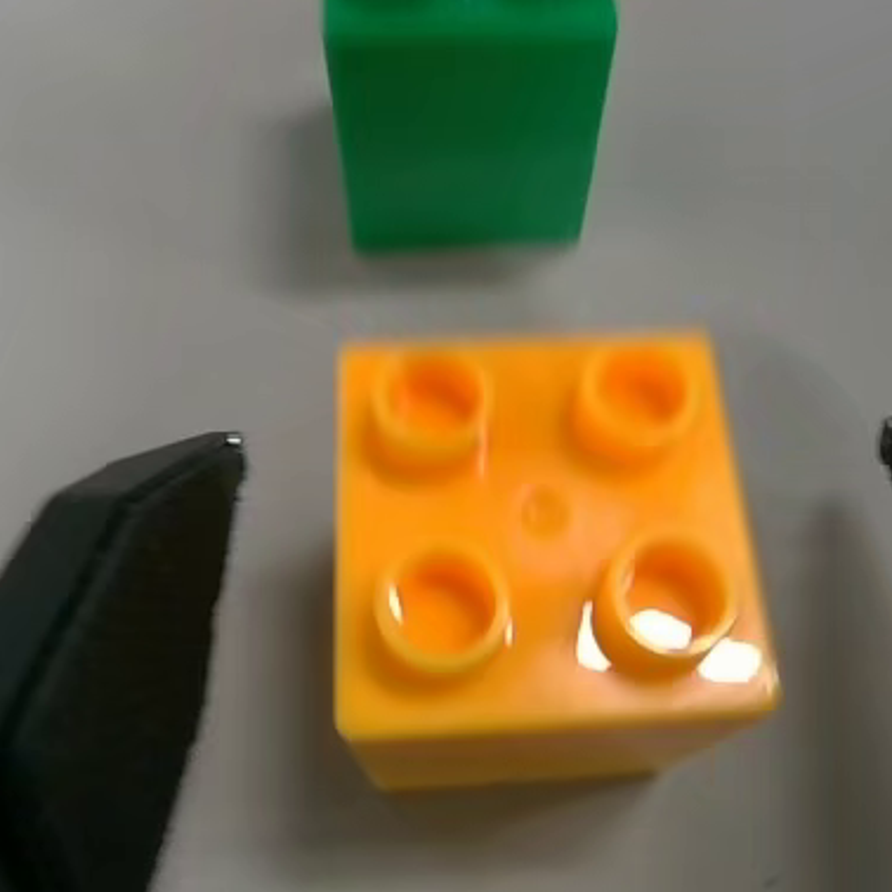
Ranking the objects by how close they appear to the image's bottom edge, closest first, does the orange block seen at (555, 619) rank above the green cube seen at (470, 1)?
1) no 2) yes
2) yes
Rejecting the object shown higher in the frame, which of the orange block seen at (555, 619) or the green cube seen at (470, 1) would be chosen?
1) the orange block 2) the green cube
1) the orange block
